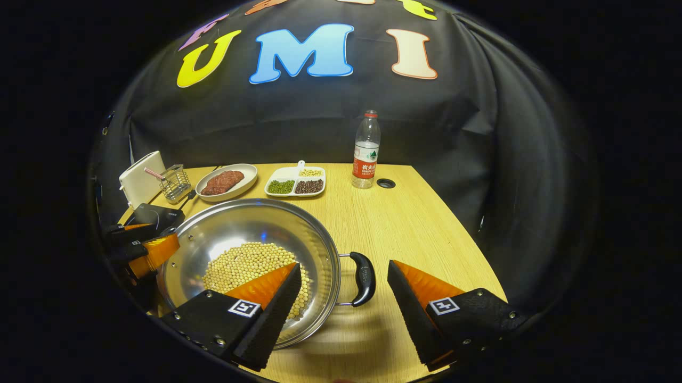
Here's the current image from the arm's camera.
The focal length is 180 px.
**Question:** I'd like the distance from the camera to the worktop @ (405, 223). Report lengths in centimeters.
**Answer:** 33.2

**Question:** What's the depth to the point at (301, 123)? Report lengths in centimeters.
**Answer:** 50.6

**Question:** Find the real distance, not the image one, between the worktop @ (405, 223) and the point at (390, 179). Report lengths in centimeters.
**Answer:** 20.8

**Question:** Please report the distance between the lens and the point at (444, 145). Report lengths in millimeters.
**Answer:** 523

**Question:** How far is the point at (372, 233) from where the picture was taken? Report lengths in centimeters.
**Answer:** 30.9

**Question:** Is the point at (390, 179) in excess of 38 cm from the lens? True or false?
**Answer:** True.

